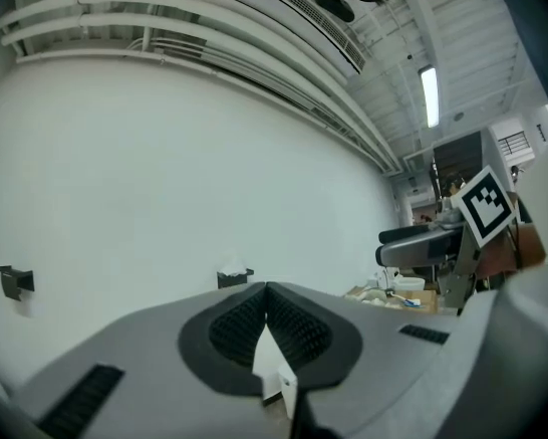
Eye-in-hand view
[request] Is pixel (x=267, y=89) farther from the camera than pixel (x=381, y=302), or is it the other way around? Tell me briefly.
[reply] Farther: pixel (x=267, y=89)
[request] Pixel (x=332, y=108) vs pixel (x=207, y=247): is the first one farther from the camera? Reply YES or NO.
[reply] YES
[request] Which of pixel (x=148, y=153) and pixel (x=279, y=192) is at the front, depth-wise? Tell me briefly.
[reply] Pixel (x=148, y=153).
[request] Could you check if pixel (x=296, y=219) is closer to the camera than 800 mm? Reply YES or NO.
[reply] NO
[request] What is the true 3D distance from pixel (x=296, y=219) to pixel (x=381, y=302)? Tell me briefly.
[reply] Straight line: 899 mm.
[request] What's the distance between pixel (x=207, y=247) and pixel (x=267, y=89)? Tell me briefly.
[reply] About 1465 mm, straight-line.
